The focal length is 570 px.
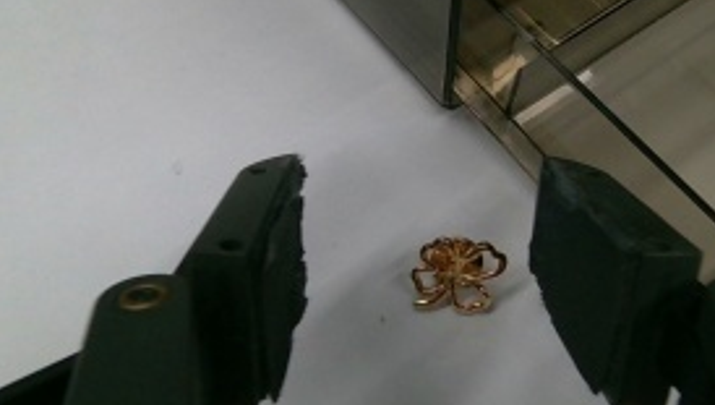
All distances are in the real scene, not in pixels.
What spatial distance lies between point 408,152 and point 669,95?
65mm

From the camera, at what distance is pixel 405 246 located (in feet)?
0.41

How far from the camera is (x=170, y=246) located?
0.430 feet

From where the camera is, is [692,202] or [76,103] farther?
[76,103]

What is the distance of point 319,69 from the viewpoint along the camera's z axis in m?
0.15

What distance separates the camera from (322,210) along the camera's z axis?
0.13 meters

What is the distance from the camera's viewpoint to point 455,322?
11.8cm

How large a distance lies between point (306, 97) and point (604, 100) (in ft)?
0.24

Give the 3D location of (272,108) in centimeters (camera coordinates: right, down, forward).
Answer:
(-2.1, -2.4, 14.5)

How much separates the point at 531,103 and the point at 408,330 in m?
0.06

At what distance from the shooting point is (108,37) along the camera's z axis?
160 millimetres

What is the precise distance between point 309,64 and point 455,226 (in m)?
0.06

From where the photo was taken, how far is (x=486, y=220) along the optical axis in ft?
0.41

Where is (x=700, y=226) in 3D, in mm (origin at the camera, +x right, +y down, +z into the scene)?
(75, 5, 120)

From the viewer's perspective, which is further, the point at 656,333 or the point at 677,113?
the point at 677,113

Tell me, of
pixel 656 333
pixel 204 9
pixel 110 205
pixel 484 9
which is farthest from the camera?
pixel 204 9

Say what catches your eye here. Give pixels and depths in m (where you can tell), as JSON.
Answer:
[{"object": "smoked-acrylic organiser box", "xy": [664, 79]}, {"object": "small gold flower-shaped brooch", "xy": [457, 273], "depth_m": 0.114}]

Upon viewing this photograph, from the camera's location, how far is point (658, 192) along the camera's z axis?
124mm
